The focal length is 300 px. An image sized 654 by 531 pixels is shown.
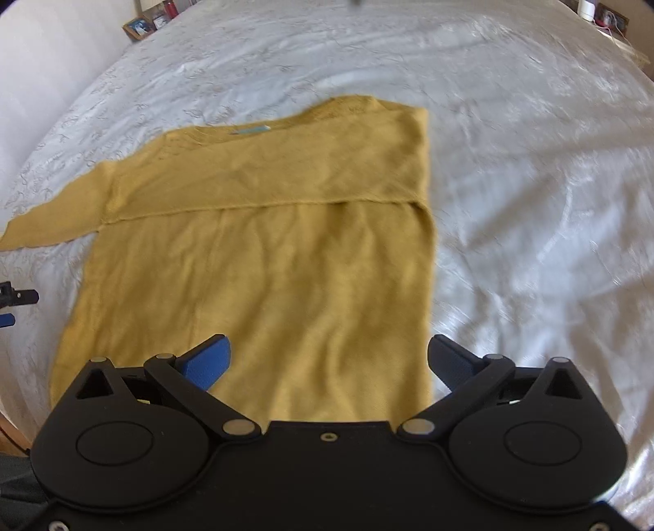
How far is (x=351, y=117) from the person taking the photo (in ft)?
1.038

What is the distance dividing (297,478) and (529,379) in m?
0.074

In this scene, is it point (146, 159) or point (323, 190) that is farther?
point (146, 159)

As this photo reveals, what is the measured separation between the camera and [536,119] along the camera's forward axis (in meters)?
0.283

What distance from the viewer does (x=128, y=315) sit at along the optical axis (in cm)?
24.9

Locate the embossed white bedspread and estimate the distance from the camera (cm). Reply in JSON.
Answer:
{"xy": [531, 204], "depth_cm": 23.3}

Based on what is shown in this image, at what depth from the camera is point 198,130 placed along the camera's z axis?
14.57 inches

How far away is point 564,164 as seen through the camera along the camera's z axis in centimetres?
23.8

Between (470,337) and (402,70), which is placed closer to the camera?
(470,337)

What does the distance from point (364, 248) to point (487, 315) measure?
0.353ft

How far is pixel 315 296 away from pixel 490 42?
1.944 feet

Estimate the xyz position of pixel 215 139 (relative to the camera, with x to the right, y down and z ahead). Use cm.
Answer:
(-15.0, -16.9, 35.0)

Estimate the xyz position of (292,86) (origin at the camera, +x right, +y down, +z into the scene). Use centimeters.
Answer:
(-5.4, -26.2, 37.7)

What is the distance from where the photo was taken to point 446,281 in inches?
8.63

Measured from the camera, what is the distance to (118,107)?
0.513 m

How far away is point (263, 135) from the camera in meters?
0.331

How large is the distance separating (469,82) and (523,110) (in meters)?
0.088

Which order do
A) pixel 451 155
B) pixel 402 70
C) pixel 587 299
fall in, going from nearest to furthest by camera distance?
pixel 587 299, pixel 451 155, pixel 402 70
